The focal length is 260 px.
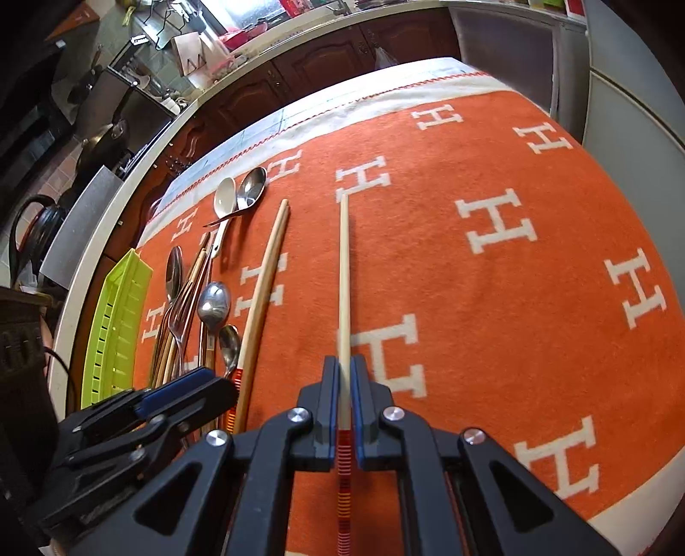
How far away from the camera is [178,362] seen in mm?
197

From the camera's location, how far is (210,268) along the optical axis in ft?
0.760

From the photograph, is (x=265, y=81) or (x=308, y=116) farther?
(x=265, y=81)

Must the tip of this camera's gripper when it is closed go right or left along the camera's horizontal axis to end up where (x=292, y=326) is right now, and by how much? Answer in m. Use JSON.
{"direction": "left", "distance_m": 0.034}

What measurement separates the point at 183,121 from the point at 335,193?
896mm

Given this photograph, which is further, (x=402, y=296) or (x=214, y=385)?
(x=402, y=296)

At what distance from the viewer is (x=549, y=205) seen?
0.416ft

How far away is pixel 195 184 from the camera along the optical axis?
37.0cm

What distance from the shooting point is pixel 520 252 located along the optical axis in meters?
0.126

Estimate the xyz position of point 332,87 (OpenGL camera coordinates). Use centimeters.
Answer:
(-2.0, 37.1, -35.7)

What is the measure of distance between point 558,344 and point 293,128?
1.228 ft

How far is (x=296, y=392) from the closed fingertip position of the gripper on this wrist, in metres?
0.039

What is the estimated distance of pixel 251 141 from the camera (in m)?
0.360

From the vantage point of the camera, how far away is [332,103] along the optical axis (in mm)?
312

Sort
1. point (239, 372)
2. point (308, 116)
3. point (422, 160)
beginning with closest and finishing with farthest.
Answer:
point (239, 372)
point (422, 160)
point (308, 116)

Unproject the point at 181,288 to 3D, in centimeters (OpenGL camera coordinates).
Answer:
(-16.8, 0.7, -23.6)

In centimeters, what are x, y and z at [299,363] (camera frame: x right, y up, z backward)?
(-2.6, -4.1, -15.3)

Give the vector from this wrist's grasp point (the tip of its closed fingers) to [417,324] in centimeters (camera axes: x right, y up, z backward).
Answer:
(3.8, 2.1, -0.5)

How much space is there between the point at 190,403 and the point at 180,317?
137 mm

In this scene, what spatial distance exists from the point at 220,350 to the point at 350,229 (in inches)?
5.25

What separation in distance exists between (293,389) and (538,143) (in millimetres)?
270

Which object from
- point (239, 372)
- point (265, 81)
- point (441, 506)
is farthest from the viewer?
point (265, 81)

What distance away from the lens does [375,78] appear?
315mm

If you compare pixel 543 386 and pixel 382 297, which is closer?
pixel 543 386

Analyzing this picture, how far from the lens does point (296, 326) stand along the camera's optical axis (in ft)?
0.541

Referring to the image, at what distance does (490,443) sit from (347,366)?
73mm

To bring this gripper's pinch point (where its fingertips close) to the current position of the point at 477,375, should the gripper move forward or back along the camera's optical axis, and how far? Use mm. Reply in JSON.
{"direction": "back", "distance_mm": 18}
